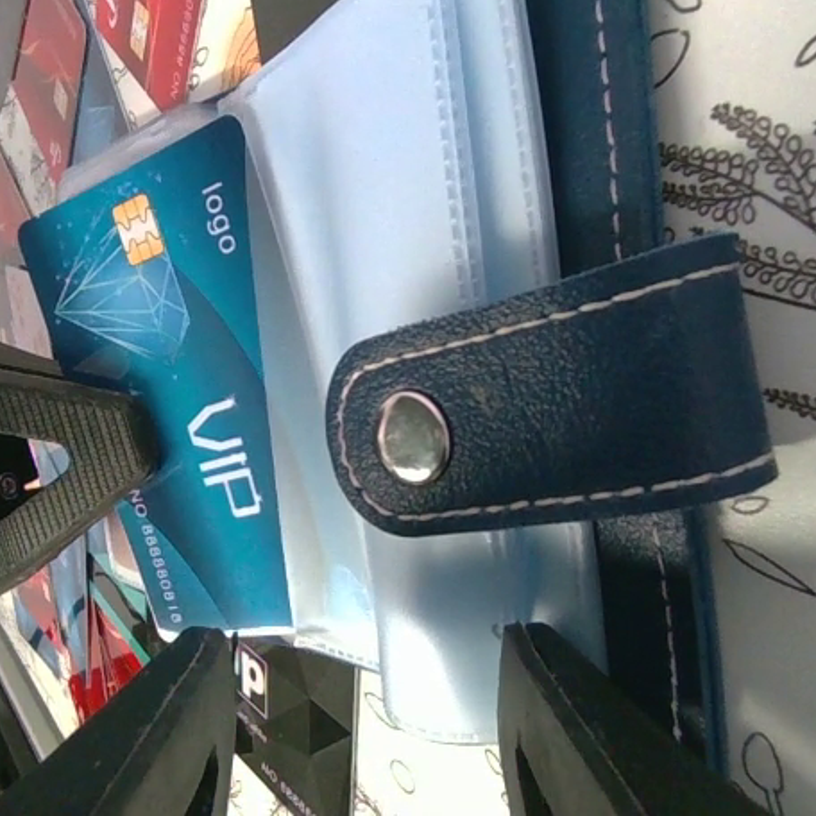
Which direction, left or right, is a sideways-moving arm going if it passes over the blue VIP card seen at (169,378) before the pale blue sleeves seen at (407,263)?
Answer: right
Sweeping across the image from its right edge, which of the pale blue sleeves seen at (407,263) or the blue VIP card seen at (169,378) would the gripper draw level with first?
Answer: the pale blue sleeves
